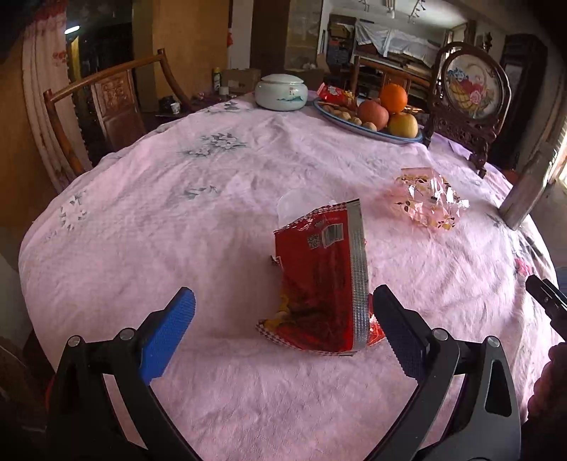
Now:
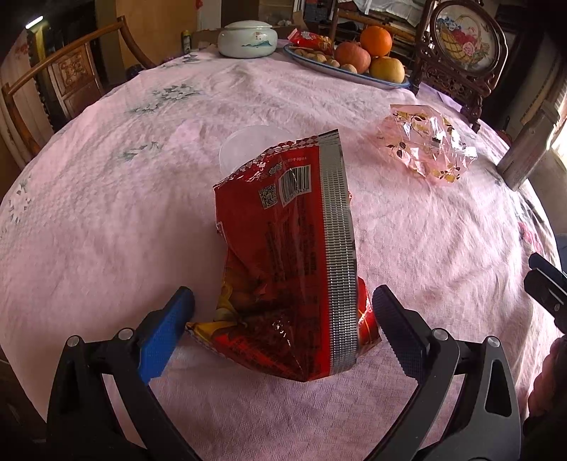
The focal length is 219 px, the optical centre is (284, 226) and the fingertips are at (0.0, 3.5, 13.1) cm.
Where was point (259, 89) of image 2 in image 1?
[296, 148]
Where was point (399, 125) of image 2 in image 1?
[405, 187]
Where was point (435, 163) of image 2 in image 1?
[433, 216]
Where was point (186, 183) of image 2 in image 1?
[245, 225]
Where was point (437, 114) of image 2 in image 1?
[436, 175]
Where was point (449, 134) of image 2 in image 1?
[446, 191]
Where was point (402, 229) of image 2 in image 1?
[404, 268]
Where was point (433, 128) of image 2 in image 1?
[432, 188]
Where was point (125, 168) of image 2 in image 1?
[189, 205]
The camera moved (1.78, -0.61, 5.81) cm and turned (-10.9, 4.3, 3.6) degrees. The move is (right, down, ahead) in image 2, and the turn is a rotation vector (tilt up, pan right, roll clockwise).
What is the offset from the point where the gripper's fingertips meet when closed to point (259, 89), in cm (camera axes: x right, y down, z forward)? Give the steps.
In image 1: (296, 148)
Lens distortion: too large to triangulate
Depth ~ 25.2 cm
Right of the camera ~ -3.3 cm
Down from the camera ~ -18.4 cm
From the fingertips = (right, down, depth) - fingertips = (-3.3, -18.4, 25.2) - (0.0, 3.5, 13.1) = (-3.3, -21.9, 12.1) cm
Between the fingers? no
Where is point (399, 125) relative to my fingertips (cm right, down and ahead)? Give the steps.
In image 1: (405, 187)
Lens distortion: noticeable, but triangulation still works here
Without the rotation = (405, 187) rotated by (10.9, -4.3, -3.6) degrees = (386, 137)
Disparity in x = 386 - 399 = -13 px
Pixels from centre = 386 - 284 = 102 px
Depth = (focal length * move right - pixels from centre * move ahead) / disparity = (219 * 1.78 - 102 * 5.81) / (-13) = (389.82 - 592.62) / (-13) = -202.8 / (-13) = 15.6 cm
Right of the camera ~ 10.0 cm
Down from the camera ~ -8.8 cm
From the fingertips = (right, down, depth) - fingertips = (10.0, -8.8, 15.6) - (0.0, 3.5, 13.1) = (10.0, -12.3, 2.5) cm
Between the fingers? no
